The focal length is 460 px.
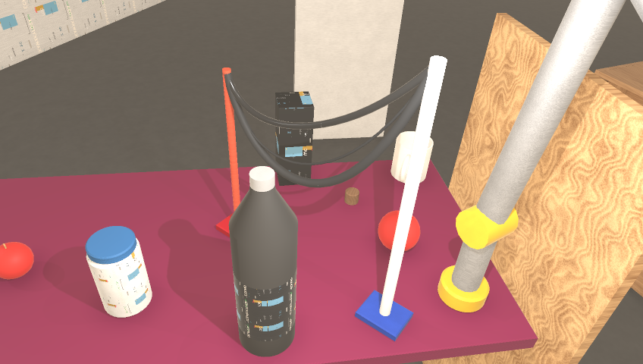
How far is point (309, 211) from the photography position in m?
0.970

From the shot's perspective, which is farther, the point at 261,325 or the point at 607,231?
the point at 607,231

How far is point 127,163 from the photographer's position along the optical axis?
2.297 metres

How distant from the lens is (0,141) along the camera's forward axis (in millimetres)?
2392

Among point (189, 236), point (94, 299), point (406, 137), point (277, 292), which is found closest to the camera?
point (277, 292)

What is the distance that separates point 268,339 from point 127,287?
229 mm

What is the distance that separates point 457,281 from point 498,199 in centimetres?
19.0

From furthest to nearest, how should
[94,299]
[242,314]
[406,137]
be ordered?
[406,137], [94,299], [242,314]

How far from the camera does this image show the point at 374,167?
110.9 cm

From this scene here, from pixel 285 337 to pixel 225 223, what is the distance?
295mm

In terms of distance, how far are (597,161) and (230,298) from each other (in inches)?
24.55

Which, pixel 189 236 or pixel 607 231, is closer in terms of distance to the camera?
pixel 607 231

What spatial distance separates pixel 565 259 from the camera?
31.31 inches

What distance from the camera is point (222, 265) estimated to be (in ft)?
2.754

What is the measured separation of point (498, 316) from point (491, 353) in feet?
1.114

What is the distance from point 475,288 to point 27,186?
92.4cm

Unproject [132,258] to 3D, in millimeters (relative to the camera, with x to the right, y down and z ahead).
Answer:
(-279, 112, 685)

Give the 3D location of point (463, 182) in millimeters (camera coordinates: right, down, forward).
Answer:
(353, 1, 1154)

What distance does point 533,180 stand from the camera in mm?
872

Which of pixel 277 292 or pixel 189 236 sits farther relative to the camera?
pixel 189 236

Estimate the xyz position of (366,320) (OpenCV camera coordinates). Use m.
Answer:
(0.073, 0.223, 0.750)

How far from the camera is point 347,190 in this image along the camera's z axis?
0.989 meters

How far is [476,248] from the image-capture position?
69.9 cm
